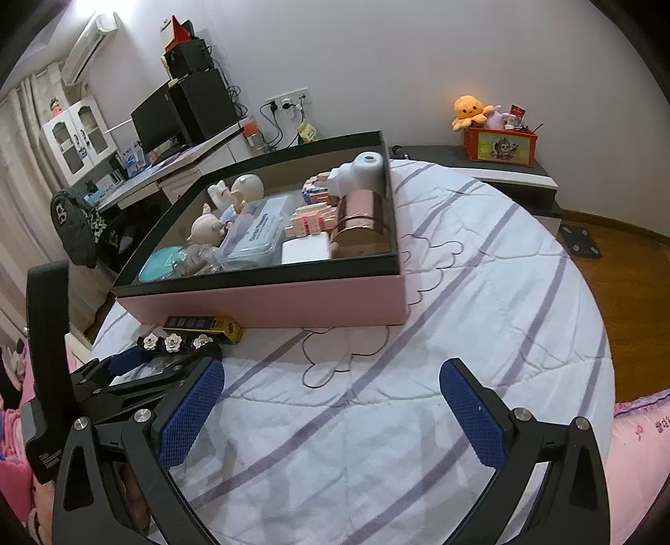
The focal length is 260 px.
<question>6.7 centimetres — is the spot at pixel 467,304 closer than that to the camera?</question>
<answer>no</answer>
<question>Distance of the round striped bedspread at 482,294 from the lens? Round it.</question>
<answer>about 16 centimetres</answer>
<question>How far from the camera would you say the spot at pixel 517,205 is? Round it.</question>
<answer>about 21 centimetres</answer>
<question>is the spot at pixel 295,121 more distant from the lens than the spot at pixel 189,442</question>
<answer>yes</answer>
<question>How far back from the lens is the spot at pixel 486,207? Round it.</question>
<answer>about 21 centimetres</answer>
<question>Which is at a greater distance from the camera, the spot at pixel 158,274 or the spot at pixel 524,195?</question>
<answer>the spot at pixel 524,195</answer>
